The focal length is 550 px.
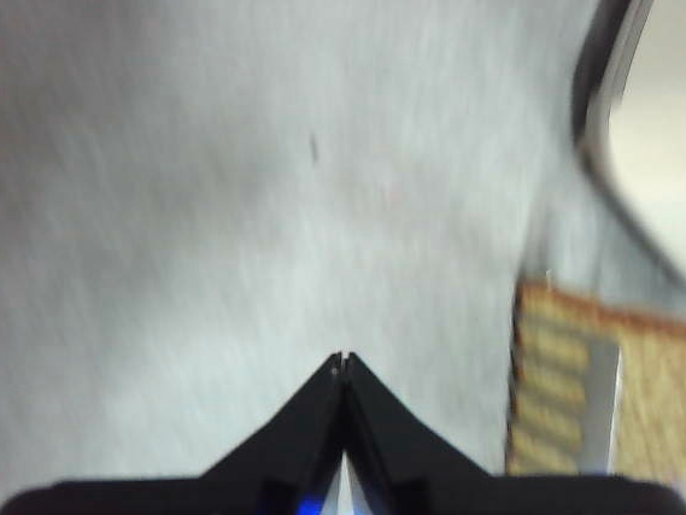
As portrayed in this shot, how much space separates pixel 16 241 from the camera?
149mm

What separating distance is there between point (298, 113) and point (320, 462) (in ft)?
0.456

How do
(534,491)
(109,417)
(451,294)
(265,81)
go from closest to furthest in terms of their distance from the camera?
(534,491)
(109,417)
(265,81)
(451,294)

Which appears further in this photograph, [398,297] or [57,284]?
[398,297]

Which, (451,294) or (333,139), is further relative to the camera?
(451,294)

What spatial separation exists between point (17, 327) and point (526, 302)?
0.227 m

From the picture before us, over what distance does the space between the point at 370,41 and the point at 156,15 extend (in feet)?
0.275

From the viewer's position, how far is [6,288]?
0.487 feet

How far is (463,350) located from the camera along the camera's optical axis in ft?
0.870

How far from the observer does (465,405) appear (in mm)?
270

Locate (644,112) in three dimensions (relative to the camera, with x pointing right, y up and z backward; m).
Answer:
(0.145, 0.070, -0.266)

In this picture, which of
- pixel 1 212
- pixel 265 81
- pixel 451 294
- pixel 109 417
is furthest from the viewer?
pixel 451 294

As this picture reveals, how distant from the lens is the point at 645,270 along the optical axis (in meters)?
0.366

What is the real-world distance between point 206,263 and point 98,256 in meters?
0.033

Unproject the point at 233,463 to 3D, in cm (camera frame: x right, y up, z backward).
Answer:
(-1.6, -3.1, -8.2)

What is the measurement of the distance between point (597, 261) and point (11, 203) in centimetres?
30.2

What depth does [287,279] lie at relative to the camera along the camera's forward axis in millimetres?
201

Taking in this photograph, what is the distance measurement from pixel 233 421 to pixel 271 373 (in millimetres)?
21

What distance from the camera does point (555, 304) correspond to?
268 millimetres

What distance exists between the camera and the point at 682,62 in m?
0.264

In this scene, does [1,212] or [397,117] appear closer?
[1,212]

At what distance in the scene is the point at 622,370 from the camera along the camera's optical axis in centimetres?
23.5

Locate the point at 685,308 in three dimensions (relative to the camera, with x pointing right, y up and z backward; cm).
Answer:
(25.4, -3.8, -40.9)
